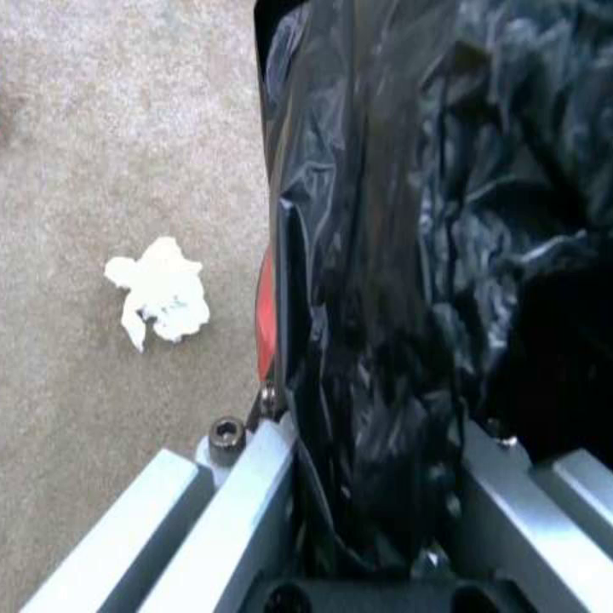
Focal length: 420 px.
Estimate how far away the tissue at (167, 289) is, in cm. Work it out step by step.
Actual span ≈ 7.1 cm
Edges: (122, 305), (200, 278)
Apparent span = √((200 - 122)² + (305 - 278)²) = 83 px
Depth = focal length × actual span / apparent span = 420 × 7.1 / 83 = 35.9 cm
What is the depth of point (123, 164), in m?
0.441
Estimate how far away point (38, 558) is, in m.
0.291
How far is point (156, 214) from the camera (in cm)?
43.5
